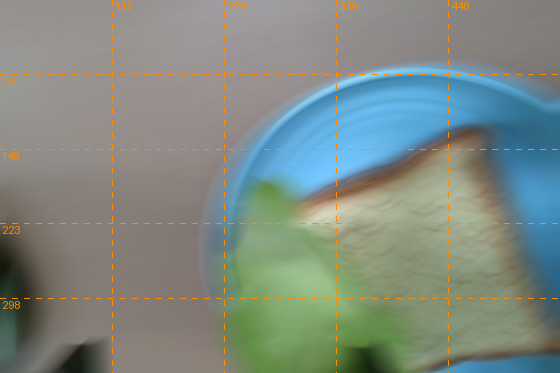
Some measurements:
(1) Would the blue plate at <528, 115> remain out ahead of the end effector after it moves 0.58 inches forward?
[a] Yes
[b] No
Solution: a
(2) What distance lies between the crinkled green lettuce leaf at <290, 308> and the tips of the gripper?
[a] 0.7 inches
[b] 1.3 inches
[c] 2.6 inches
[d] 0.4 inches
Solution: b
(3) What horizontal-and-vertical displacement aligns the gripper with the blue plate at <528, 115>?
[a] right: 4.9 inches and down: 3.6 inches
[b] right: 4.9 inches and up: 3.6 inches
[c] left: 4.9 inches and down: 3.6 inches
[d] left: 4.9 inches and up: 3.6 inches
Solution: b
